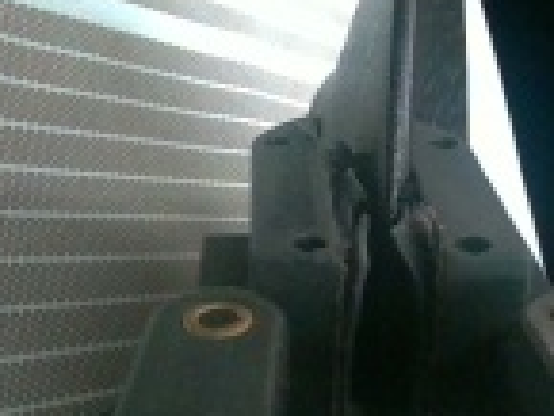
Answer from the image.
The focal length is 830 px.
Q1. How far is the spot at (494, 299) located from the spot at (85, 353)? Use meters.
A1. Approximately 0.171 meters.

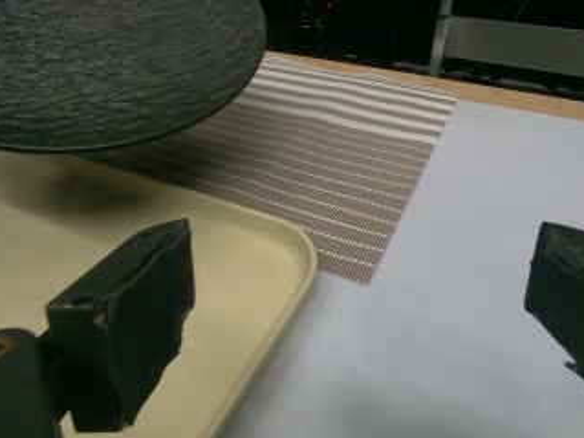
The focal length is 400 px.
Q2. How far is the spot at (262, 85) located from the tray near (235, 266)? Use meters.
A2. Approximately 0.239 meters.

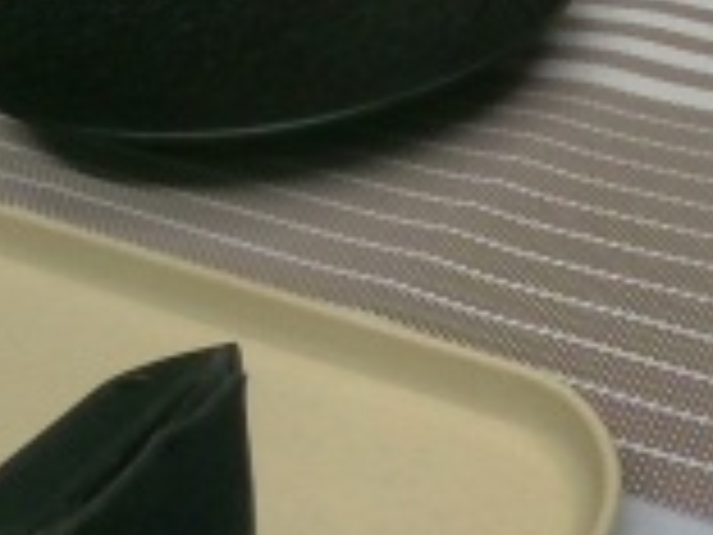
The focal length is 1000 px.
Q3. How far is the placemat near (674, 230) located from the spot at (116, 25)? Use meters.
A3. Approximately 0.223 meters.

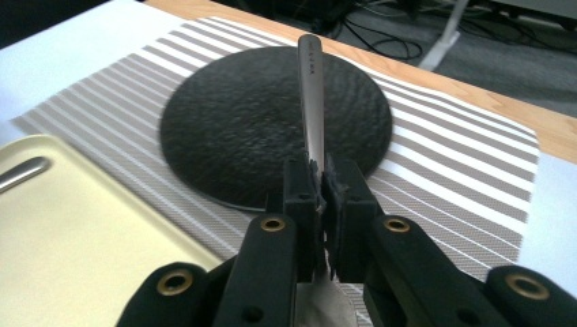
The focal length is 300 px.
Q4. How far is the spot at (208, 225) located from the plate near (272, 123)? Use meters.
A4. Approximately 0.111 meters.

